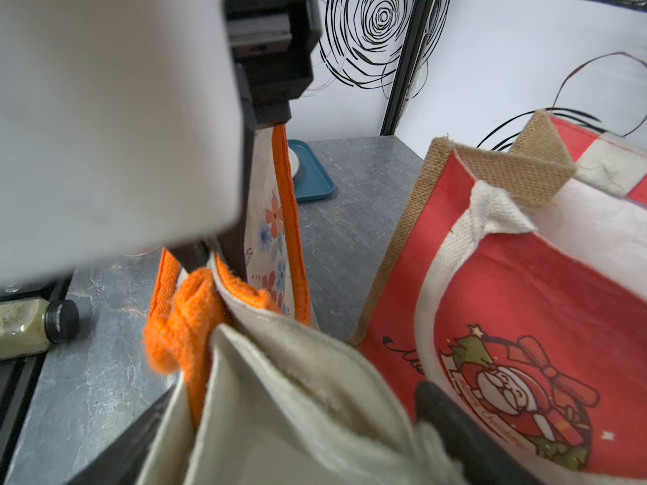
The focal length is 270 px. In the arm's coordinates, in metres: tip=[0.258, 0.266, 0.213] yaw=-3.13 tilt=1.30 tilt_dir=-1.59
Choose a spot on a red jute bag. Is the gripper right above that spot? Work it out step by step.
Red jute bag: at (566, 364)
Spot straight below the gripper: (305, 396)
Error right in the picture ≈ 0.162 m
Error up in the picture ≈ 0.039 m
Picture right, in the arm's axes = (cos(yaw), sin(yaw)) = (cos(-3.13), sin(-3.13)) = (-1.000, -0.012)
Picture up, in the arm's axes = (-sin(yaw), cos(yaw)) = (0.012, -1.000)
Move = error right × picture right + error up × picture up = 0.162 × (-1.000, -0.012) + 0.039 × (0.012, -1.000) = (-0.162, -0.041) m
Goal = tip + move = (0.258, 0.266) + (-0.162, -0.041) = (0.096, 0.225) m
Length of the move = √((-0.162)² + (-0.041)²) = 0.167 m
Lined up (within 0.02 m)? 0.167 ≥ 0.02, so no
